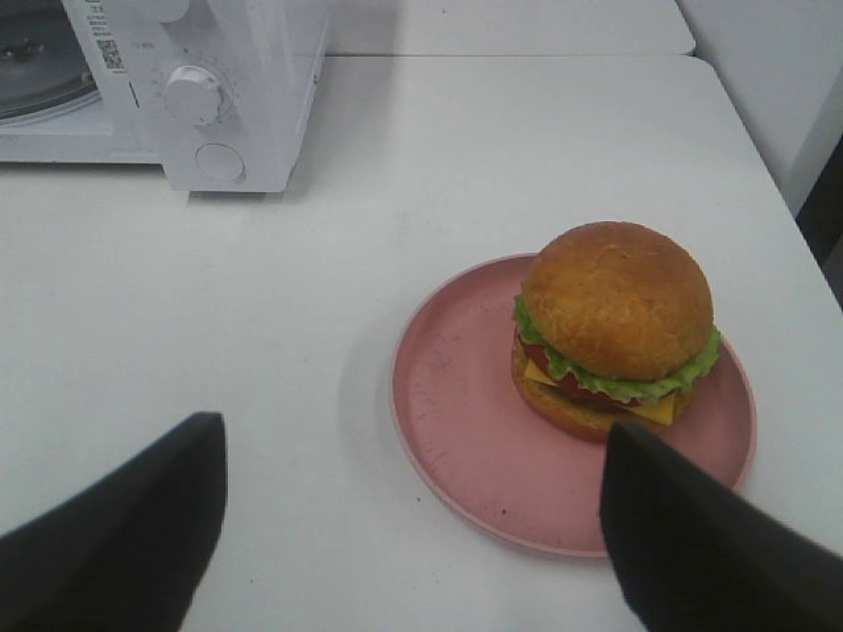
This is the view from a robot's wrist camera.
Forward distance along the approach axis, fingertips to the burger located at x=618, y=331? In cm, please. 19.5 centimetres
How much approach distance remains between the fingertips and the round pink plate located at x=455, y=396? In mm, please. 246 millimetres
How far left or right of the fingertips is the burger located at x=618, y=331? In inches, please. 4.0 inches to the right
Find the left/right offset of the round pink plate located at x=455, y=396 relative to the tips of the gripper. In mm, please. 25 millimetres to the right
